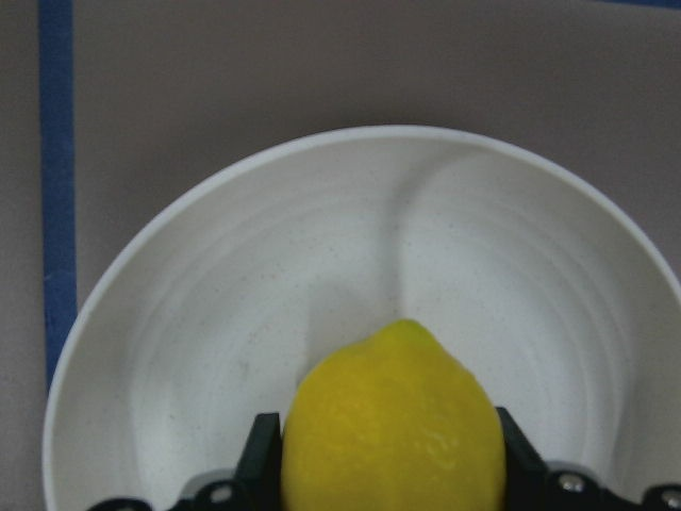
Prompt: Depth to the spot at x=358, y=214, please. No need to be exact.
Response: roughly 15 cm

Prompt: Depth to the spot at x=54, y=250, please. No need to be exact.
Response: roughly 16 cm

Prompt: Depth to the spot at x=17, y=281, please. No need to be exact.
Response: roughly 16 cm

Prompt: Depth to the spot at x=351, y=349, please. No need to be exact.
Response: roughly 14 cm

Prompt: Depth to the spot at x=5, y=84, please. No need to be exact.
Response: roughly 15 cm

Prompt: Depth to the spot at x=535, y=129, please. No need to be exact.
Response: roughly 16 cm

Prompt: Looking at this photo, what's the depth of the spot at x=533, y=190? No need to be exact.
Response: roughly 14 cm

